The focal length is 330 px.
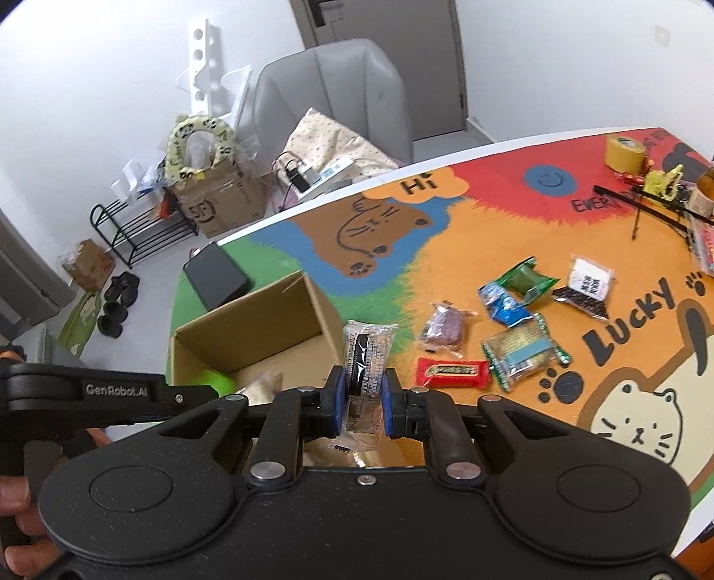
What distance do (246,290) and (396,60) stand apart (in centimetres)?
178.6

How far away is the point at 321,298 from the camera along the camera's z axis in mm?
301

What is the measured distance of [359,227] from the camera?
1.582ft

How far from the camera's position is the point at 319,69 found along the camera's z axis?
34.40 inches

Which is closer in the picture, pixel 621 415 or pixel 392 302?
pixel 621 415

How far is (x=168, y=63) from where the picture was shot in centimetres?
123.5

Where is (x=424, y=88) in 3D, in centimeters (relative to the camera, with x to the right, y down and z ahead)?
(35.7, -126.5, 173.4)

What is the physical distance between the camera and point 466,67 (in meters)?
1.606

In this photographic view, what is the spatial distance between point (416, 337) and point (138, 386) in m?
0.281

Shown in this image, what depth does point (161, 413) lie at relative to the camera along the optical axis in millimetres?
135

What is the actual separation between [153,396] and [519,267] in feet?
1.158

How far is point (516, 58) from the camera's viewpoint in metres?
1.115

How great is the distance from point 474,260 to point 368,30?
1.731 metres

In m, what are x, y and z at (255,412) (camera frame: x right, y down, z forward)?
(-0.033, 0.035, 0.090)

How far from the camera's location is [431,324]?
1.103 feet

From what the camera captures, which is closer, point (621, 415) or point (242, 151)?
point (621, 415)

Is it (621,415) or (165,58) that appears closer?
(621,415)

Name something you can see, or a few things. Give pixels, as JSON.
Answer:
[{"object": "clear-wrapped black-and-silver snack bar", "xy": [366, 362]}]
